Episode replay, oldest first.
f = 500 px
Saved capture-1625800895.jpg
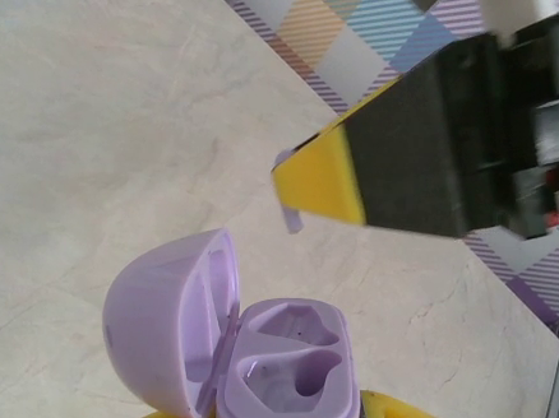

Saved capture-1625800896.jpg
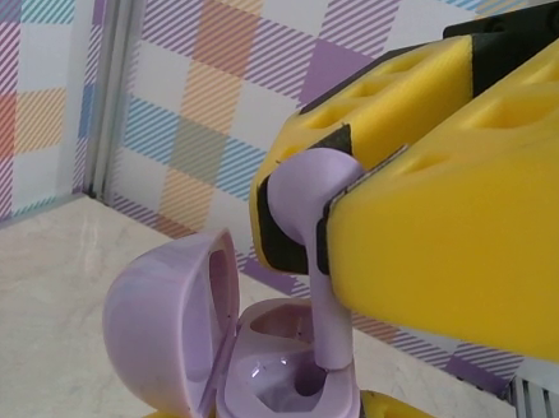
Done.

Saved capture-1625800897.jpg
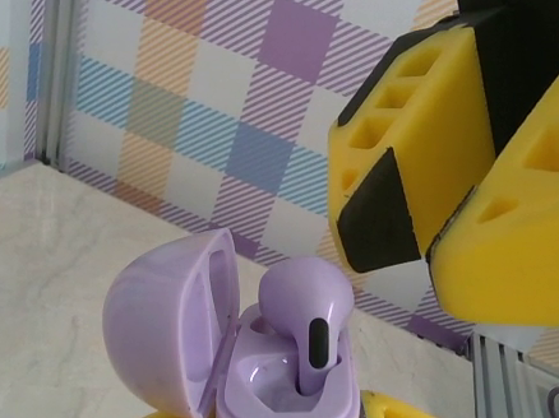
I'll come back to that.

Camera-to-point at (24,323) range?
~50.4 centimeters.
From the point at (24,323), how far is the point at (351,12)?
~52.2 centimeters.
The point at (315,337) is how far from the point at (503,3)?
~10.8 centimeters.
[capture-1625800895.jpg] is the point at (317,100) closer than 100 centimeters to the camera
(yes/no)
Yes.
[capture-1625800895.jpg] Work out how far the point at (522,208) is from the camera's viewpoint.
~15.8 centimeters.
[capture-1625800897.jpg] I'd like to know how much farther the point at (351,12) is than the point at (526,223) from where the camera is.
~56.3 centimeters.
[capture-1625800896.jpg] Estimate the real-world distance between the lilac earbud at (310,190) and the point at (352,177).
~0.6 centimeters.
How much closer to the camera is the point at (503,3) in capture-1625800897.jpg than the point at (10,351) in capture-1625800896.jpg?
35.6 centimeters.
